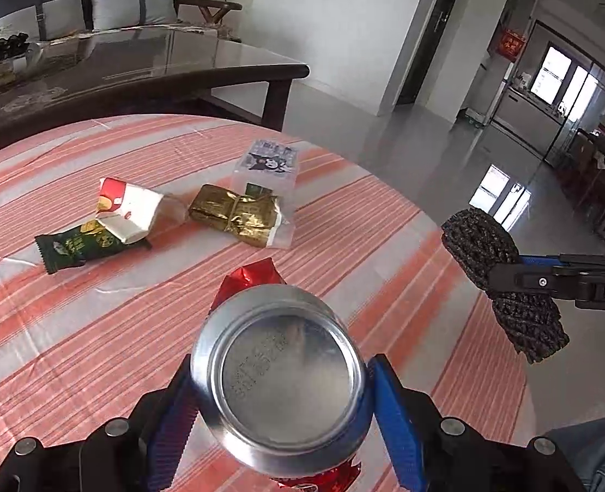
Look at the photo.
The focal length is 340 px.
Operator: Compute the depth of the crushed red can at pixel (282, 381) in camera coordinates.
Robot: 9.4 centimetres
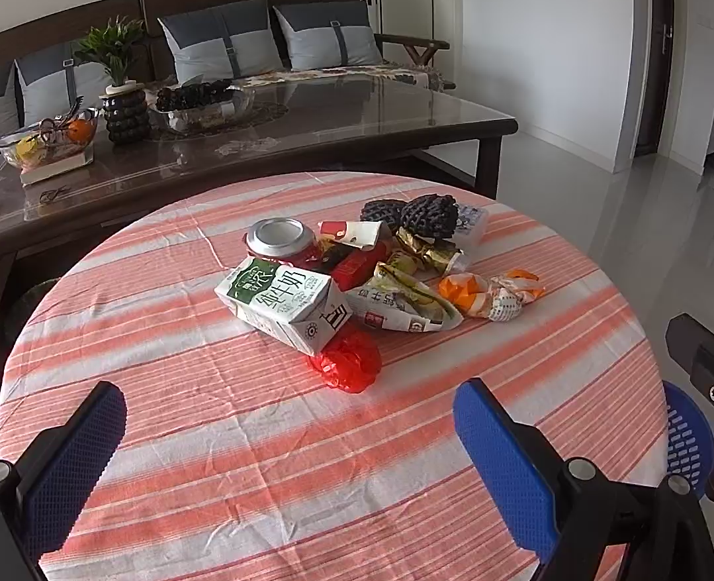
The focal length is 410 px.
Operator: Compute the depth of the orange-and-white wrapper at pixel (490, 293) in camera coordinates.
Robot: 35.6 centimetres
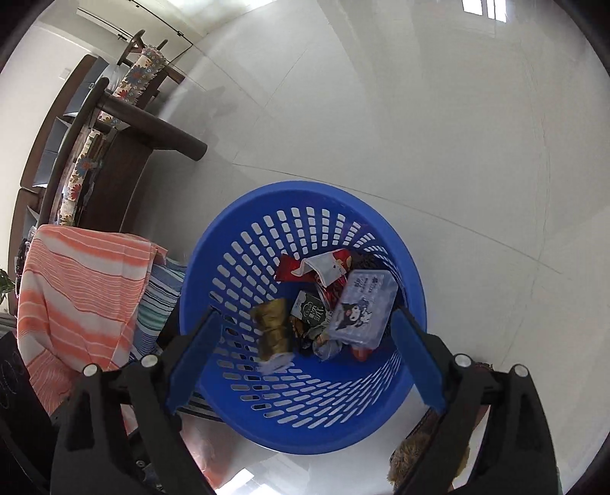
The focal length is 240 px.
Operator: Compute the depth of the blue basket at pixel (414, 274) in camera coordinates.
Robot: 15.3 centimetres
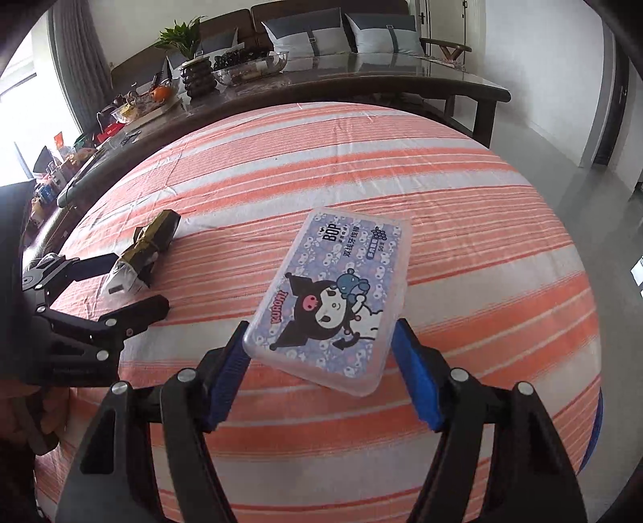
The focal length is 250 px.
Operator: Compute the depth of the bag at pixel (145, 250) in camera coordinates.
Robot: 14.9 centimetres
